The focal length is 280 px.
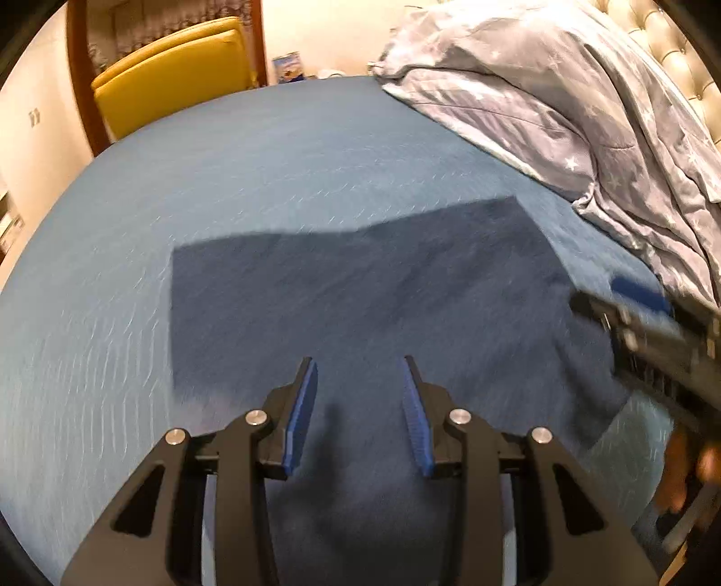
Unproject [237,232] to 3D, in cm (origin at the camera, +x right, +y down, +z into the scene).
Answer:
(-13.9, -7.2, 28.7)

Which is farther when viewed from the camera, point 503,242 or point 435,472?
point 503,242

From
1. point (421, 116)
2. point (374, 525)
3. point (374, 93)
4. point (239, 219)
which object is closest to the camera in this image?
point (374, 525)

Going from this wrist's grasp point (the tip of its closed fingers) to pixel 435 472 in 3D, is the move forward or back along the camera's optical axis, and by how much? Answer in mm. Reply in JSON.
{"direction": "back", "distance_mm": 68}

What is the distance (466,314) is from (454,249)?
0.07 m

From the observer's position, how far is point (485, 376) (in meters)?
0.17

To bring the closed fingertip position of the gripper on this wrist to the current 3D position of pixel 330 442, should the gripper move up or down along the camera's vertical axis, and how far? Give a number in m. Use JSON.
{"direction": "down", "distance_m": 0.048}

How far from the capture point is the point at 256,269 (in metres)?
0.21

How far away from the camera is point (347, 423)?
14.9 cm

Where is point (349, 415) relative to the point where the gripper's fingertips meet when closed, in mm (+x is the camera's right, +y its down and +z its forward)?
(-7, 35, 21)

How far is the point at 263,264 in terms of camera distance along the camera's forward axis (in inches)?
8.58

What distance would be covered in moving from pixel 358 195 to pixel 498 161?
0.33m

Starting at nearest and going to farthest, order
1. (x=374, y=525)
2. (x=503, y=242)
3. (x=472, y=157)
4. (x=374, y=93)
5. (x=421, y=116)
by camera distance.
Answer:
(x=374, y=525) → (x=503, y=242) → (x=472, y=157) → (x=421, y=116) → (x=374, y=93)

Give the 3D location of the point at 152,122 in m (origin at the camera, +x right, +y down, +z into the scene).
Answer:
(-1.027, -0.856, 0.874)

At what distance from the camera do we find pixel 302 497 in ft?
0.40

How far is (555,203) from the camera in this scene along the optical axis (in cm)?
37.5

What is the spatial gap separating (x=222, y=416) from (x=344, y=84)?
1.31 m

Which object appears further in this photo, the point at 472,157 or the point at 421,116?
the point at 421,116

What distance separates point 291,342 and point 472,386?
0.398ft

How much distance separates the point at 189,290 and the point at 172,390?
8.5 cm

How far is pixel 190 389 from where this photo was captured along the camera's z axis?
0.512 ft

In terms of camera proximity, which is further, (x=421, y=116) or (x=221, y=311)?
(x=421, y=116)

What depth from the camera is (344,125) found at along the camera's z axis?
532 mm

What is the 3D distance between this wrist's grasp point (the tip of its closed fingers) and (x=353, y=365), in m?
0.04

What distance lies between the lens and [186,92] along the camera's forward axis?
2.992 ft

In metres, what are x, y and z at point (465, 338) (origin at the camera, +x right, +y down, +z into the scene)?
(0.072, 0.029, 0.182)

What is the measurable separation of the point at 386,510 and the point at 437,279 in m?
0.17
